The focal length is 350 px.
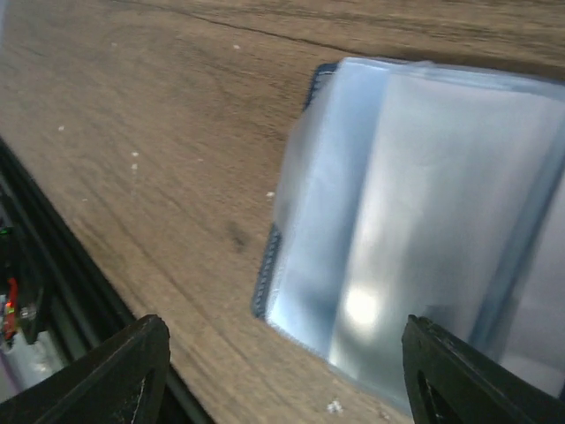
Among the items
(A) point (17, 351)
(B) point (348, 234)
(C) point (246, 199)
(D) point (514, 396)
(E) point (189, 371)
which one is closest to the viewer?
(D) point (514, 396)

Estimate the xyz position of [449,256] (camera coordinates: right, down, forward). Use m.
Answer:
(0.043, 0.011, 0.087)

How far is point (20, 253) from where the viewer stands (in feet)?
1.091

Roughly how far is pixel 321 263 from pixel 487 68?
77mm

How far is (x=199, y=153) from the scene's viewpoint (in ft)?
0.599

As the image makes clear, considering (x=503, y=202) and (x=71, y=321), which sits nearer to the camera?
(x=503, y=202)

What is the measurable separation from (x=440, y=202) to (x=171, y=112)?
0.536 feet

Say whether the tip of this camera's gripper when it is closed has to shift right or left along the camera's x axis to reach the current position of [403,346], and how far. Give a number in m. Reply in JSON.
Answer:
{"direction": "right", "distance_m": 0.032}

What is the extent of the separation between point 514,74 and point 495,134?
26 millimetres

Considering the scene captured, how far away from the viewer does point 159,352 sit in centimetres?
9.3

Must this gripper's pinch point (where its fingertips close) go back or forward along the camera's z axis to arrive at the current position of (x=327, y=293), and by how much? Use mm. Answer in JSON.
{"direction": "forward", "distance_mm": 19}

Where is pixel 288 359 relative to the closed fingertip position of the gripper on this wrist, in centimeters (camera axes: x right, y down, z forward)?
(0.1, 2.6, 4.6)

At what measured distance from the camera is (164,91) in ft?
0.676

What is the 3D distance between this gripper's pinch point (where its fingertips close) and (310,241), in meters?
0.033

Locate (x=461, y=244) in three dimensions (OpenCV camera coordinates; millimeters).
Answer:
(45, 8, 86)

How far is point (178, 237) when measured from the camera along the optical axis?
19.1 centimetres

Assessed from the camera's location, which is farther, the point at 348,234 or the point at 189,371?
the point at 189,371

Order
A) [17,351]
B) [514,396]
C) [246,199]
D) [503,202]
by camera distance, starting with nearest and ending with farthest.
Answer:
1. [514,396]
2. [503,202]
3. [246,199]
4. [17,351]

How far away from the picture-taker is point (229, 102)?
169mm

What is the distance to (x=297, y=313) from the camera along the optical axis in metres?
0.122

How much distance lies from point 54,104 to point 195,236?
9.91 inches

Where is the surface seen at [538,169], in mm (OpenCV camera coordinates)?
(60, -10, 80)

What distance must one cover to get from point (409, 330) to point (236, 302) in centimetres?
8.9

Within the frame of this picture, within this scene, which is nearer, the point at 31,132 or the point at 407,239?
the point at 407,239

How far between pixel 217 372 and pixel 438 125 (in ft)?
0.479

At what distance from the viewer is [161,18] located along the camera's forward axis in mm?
212

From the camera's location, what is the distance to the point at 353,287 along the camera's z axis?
0.100m
